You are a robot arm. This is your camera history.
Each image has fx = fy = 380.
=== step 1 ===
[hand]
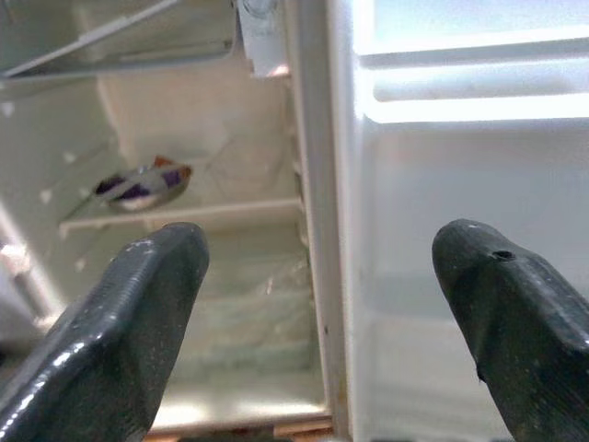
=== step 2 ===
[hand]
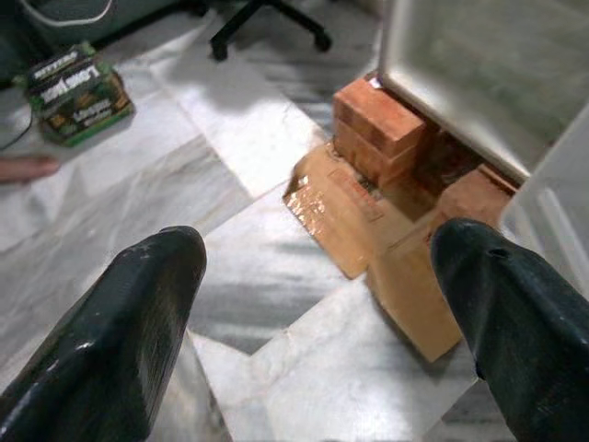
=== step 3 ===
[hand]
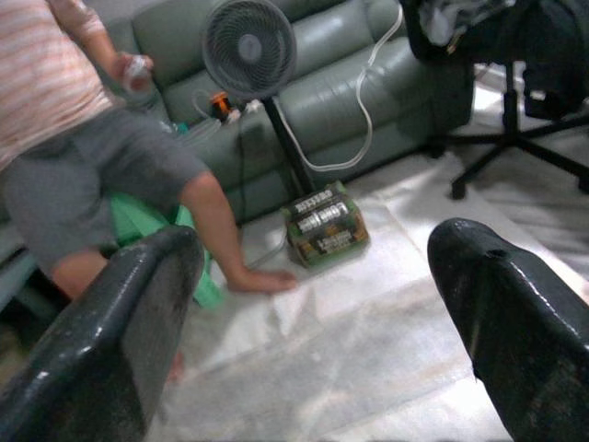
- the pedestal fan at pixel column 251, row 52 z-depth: 1.012m
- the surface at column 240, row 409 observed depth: 0.975m
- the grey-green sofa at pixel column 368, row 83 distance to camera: 1.305m
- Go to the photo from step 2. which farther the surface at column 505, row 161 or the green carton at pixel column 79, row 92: the green carton at pixel column 79, row 92
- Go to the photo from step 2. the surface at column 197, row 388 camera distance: 0.761m
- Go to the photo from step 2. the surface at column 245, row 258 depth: 0.890m
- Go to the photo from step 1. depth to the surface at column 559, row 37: 0.226m
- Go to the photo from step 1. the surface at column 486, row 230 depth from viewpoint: 0.089m
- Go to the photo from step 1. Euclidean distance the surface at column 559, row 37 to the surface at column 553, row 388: 0.247m
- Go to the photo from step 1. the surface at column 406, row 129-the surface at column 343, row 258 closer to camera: the surface at column 406, row 129
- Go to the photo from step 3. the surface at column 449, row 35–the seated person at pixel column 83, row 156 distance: 0.941m
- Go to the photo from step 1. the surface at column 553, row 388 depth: 0.061m
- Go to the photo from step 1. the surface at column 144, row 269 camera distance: 0.069m
